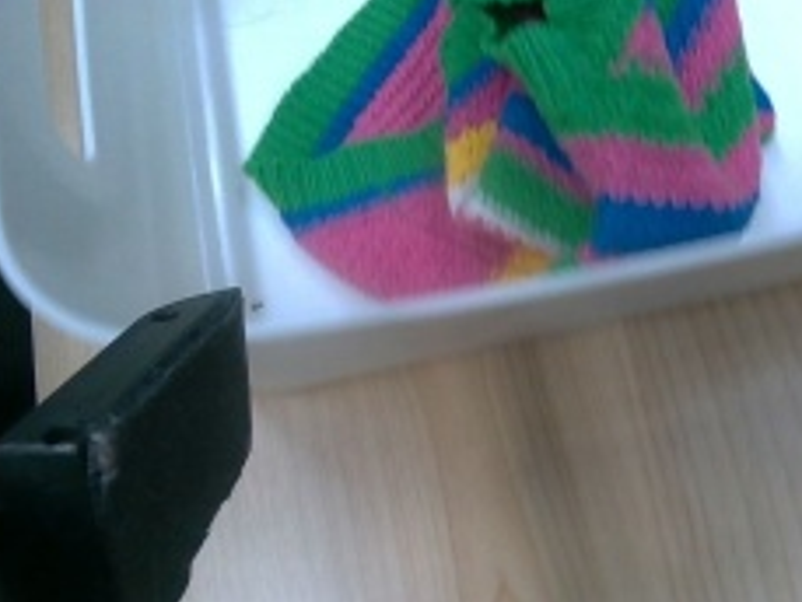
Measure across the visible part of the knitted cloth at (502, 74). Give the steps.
Actual size ~ 14.5 cm
Edges: (270, 124), (736, 25)
Apparent size = sqrt((736 - 270)**2 + (124 - 25)**2) = 476 px
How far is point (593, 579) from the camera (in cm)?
21.4
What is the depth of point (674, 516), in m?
0.217
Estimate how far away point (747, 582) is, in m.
0.212
